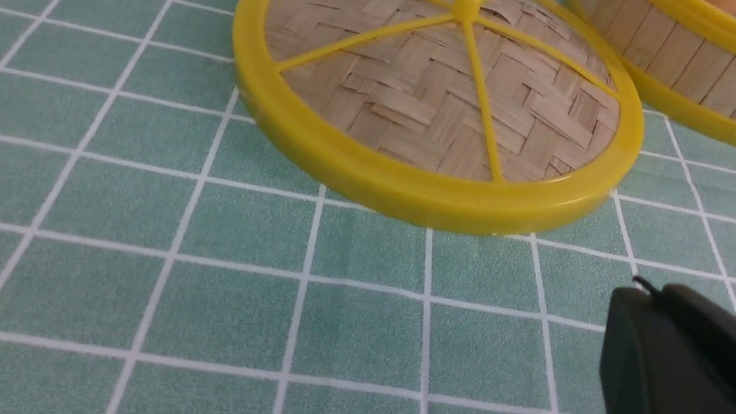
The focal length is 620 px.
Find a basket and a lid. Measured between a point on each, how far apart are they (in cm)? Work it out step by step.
Basket: pixel (689, 59), depth ≈ 34.9 cm
Lid: pixel (436, 94), depth ≈ 28.2 cm
Offset in the image plane ≈ 14.7 cm
Depth offset = 34.9 - 28.2 = 6.7 cm
Distance = sqrt(offset in the image plane^2 + depth offset^2) = sqrt(14.7^2 + 6.7^2) = 16.2 cm
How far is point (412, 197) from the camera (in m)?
0.25
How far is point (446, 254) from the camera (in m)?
0.26
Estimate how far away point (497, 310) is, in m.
0.24
